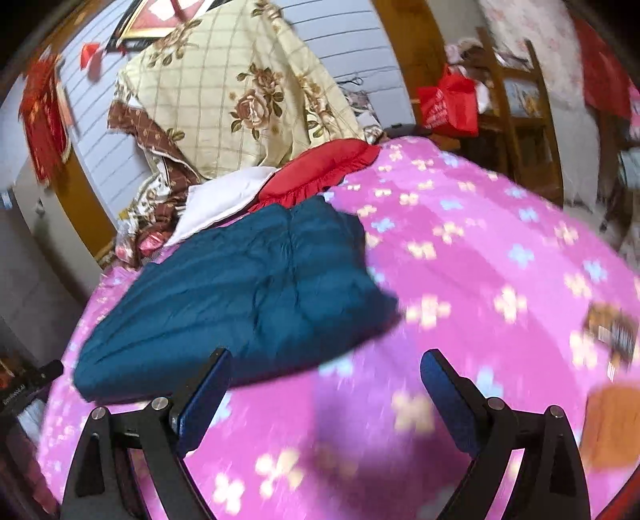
Q: Checking: how far is the bedspread @ (x=480, y=260) from my camera right now? (in inches)
A: Looks like 10.2 inches.
Q: Checking: how far is the surface at (x=379, y=347) from my camera right now? (in inches)
A: Looks like 9.0 inches.
Q: Checking: how far is the surface at (x=159, y=214) from my camera right now? (in inches)
A: Looks like 33.8 inches.
Q: Checking: how far is the surface at (x=358, y=449) from my camera right now? (in inches)
A: Looks like 6.3 inches.
Q: Checking: how far is the surface at (x=163, y=197) from my camera right now? (in inches)
A: Looks like 34.7 inches.
Q: Checking: how far is the surface at (x=302, y=137) from my camera right now? (in inches)
A: Looks like 35.0 inches.
Q: The surface at (x=230, y=330) is how far from the camera? (in inches)
A: 8.5 inches, roughly.
Q: What depth would a depth sensor at the camera report for the surface at (x=328, y=107)? (in inches)
A: Depth: 29.4 inches.
